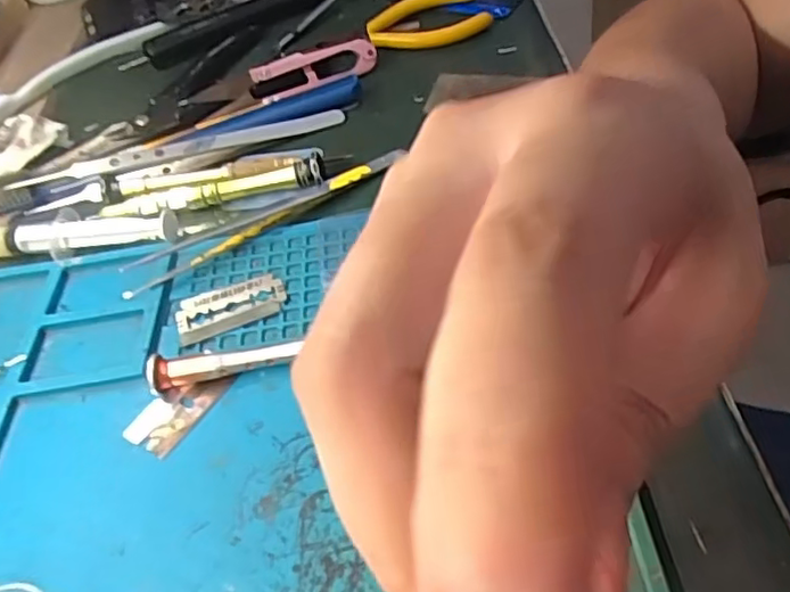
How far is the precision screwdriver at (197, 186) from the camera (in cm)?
31.1
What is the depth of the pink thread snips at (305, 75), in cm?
37.1
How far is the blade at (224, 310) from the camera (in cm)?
26.8
